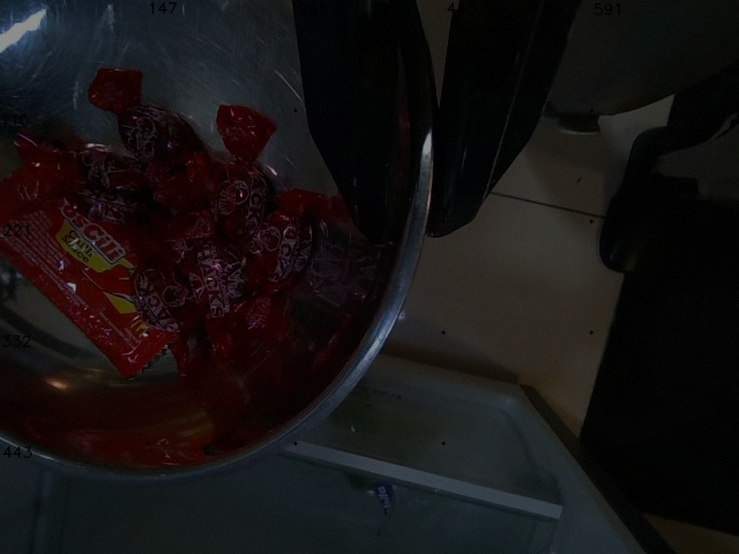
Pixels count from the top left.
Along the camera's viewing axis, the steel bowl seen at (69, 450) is 12.6 cm out.
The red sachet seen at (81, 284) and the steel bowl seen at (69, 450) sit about 5.2 cm from each other.
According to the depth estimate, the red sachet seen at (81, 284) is 15.1 cm from the camera.
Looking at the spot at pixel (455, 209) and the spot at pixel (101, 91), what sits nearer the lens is the spot at pixel (455, 209).
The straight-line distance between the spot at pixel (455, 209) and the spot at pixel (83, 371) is 14.1 cm.
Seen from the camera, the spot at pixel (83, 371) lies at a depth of 15.7 cm.
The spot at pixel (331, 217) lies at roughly 13.9 cm from the camera.
